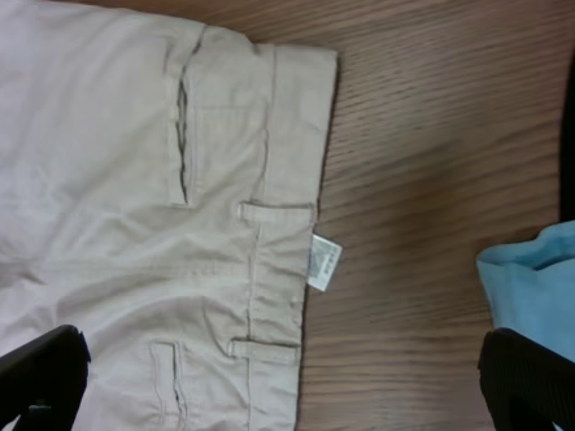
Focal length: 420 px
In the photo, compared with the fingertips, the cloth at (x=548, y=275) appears higher.
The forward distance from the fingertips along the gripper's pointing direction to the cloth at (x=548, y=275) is 14.4 cm.
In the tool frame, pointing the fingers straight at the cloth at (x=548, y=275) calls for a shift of 16.3 cm to the right and 8.2 cm down.
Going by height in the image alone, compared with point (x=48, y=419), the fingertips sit higher.
